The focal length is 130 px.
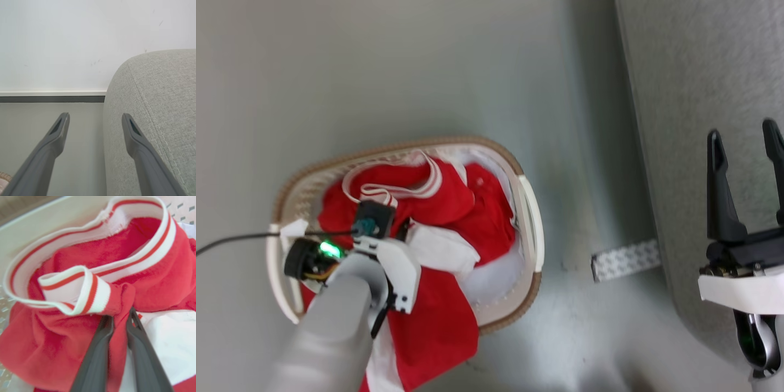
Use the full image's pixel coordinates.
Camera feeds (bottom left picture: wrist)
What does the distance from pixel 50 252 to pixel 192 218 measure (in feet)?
0.509

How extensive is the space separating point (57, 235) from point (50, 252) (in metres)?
0.016

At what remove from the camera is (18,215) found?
0.305 ft

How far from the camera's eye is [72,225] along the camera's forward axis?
0.116 metres

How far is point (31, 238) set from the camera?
0.111 metres

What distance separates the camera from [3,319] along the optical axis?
0.161 metres

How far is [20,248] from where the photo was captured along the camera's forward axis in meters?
0.114

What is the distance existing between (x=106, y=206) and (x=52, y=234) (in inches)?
1.93

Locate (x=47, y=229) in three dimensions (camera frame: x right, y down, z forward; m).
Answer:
(-0.038, -0.050, 0.111)

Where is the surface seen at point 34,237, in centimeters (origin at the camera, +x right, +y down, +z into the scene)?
(-4.9, -4.4, 11.1)

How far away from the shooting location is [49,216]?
10.2 centimetres

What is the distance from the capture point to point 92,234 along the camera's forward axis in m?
0.120

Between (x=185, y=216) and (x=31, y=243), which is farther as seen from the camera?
(x=185, y=216)

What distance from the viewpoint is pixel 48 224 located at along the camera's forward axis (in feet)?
0.354

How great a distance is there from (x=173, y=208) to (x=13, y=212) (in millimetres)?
147

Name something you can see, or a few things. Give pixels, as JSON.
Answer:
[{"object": "clothing", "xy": [169, 277]}]

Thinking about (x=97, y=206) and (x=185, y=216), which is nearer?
(x=97, y=206)
